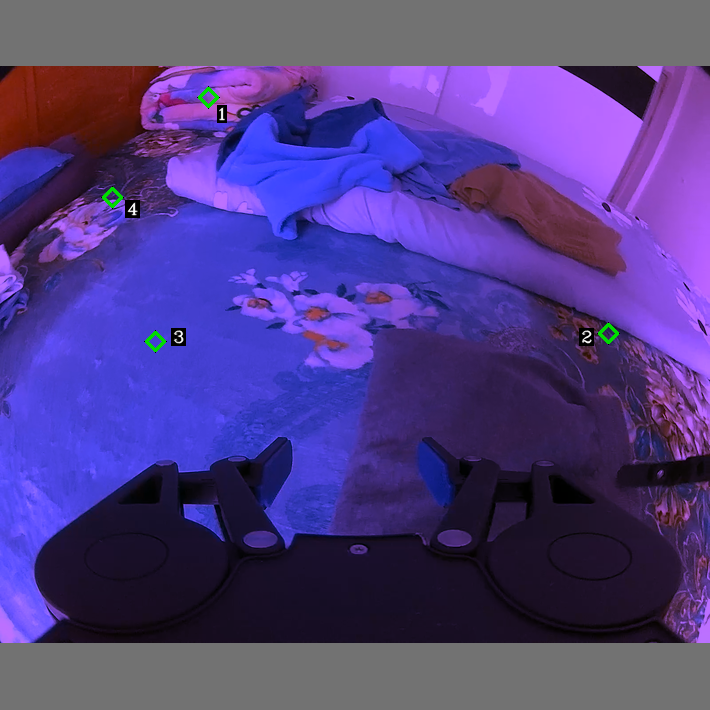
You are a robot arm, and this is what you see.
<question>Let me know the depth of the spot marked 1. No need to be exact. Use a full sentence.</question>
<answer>From the lens, the spot marked 1 is about 64 cm away.</answer>
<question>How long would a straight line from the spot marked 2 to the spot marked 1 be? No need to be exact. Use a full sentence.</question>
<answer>The real-world distance between the spot marked 2 and the spot marked 1 is approximately 111 cm.</answer>
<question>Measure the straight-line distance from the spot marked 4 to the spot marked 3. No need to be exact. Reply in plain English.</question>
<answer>Straight-line distance, the spot marked 4 to the spot marked 3: 45 cm.</answer>
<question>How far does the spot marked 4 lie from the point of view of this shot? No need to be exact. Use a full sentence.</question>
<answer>In this image, the depth of the spot marked 4 is roughly 46 cm.</answer>
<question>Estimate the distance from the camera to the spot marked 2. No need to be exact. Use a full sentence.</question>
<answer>The spot marked 2 has a depth from the camera of 43 cm.</answer>
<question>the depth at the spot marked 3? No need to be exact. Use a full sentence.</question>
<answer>Along the camera's viewing axis, the spot marked 3 is 29 cm out.</answer>
